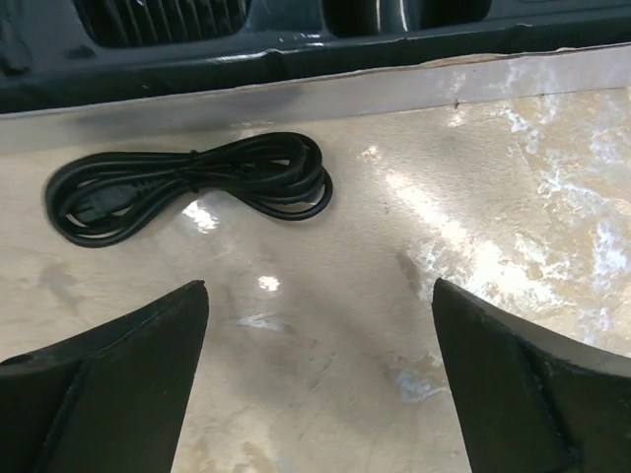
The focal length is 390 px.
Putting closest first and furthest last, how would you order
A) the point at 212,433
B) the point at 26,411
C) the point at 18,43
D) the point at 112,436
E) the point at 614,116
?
the point at 26,411 < the point at 112,436 < the point at 18,43 < the point at 614,116 < the point at 212,433

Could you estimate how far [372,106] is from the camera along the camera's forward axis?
153mm

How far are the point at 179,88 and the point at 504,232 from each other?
13.5 centimetres

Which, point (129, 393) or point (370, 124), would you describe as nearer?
point (129, 393)

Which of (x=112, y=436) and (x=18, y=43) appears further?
(x=18, y=43)

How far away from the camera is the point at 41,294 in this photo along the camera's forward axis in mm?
171

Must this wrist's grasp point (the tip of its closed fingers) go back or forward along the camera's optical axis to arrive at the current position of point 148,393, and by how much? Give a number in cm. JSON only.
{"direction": "back", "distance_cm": 5.2}

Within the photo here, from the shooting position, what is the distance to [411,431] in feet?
0.577

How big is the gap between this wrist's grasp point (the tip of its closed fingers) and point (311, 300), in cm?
2.1

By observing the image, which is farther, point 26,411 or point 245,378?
point 245,378

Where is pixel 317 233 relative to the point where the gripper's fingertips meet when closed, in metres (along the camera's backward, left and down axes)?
(-0.016, 0.001, -0.022)

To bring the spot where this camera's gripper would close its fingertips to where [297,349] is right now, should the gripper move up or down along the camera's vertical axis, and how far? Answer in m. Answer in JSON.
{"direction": "down", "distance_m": 0.029}

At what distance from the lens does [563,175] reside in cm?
16.0

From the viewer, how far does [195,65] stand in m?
0.105

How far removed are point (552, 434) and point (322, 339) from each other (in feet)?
0.356

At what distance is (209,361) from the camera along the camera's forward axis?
174mm

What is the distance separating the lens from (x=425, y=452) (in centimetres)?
17.7

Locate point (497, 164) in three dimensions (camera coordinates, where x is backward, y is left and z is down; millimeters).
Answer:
(-160, -72, -33)

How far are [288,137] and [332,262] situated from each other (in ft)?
0.180

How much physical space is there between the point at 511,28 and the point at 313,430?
17.0 centimetres

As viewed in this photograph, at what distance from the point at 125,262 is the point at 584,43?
180mm

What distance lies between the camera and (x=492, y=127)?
158 millimetres

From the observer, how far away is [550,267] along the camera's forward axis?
16.5 cm

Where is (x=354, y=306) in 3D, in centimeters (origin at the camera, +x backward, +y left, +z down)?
(-16.9, -1.3, 2.8)

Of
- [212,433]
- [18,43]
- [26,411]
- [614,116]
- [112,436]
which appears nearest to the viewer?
[26,411]

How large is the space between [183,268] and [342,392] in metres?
0.090

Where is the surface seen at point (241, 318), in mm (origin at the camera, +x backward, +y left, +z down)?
(-171, 36, 34)
